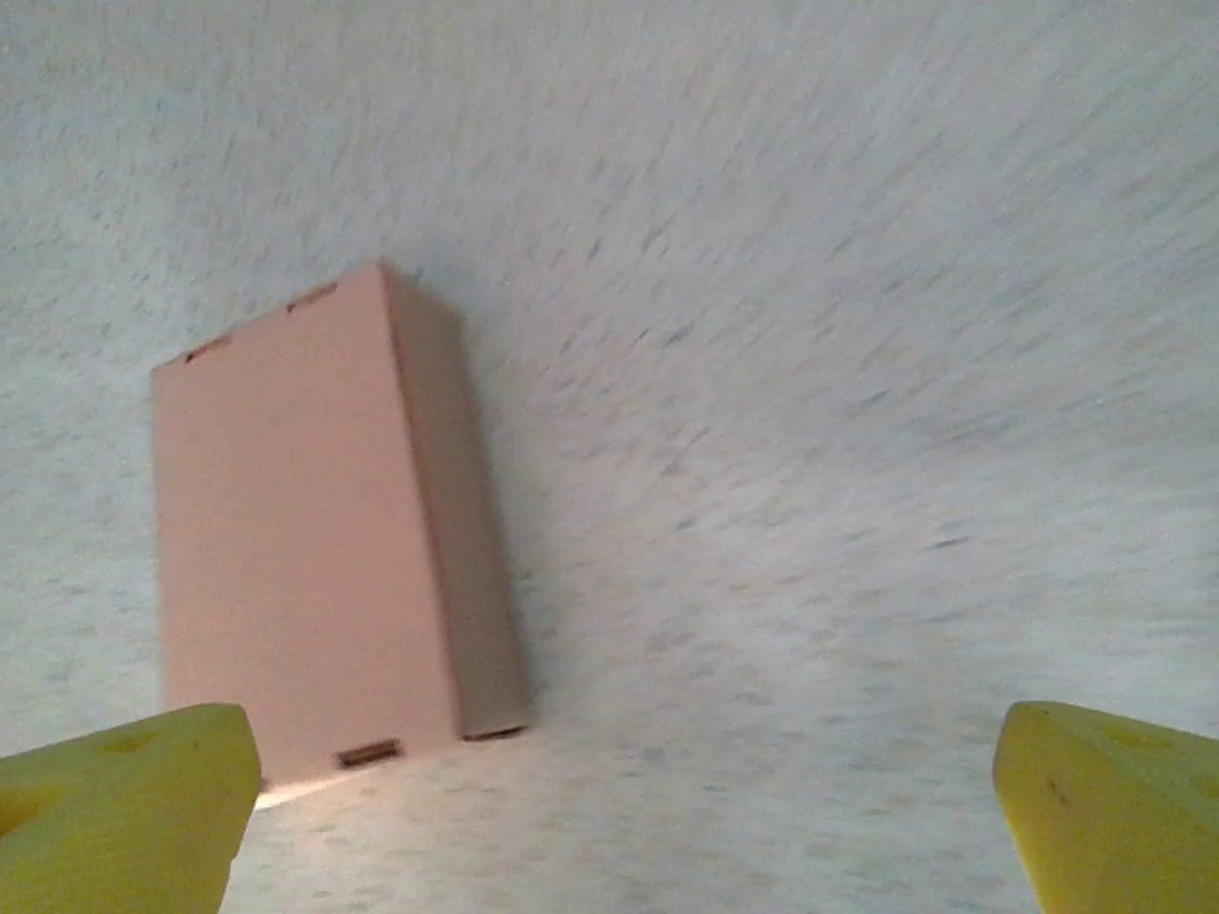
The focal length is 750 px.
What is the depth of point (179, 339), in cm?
32.2
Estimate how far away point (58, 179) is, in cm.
38.0
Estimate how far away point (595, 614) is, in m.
0.229
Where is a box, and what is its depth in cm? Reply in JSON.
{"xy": [336, 604], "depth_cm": 21.0}
